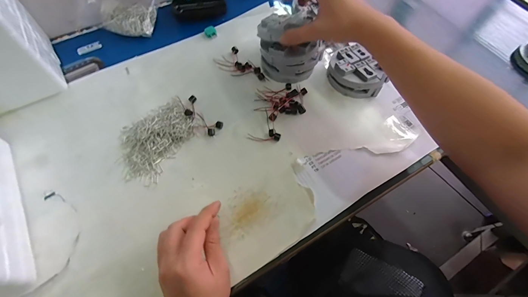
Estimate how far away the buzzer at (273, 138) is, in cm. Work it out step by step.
Opposite edges: (246, 137), (280, 137)
Real size: about 5.6 cm
Apparent size = 280 - 246 = 34 px
Focal length: about 260 px
Depth = focal length * real size / apparent size = 260 * 5.6 / 34 = 42.8 cm
